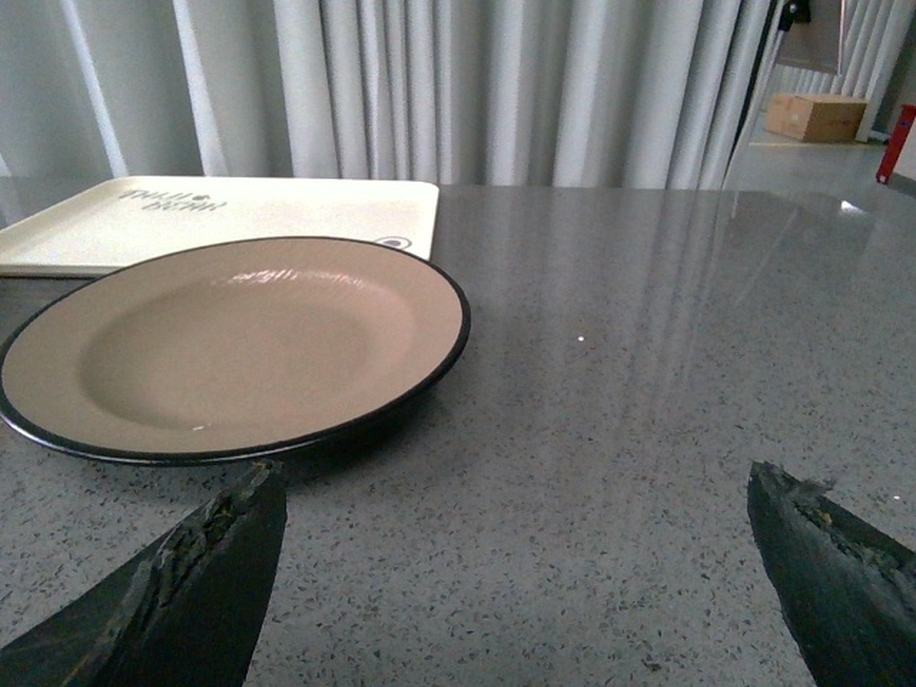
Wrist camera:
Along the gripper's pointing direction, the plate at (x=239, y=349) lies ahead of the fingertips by 8.2 inches.
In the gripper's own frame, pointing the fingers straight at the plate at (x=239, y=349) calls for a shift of 5.3 inches left and 3.7 inches down.
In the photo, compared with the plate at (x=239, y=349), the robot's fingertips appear lower.
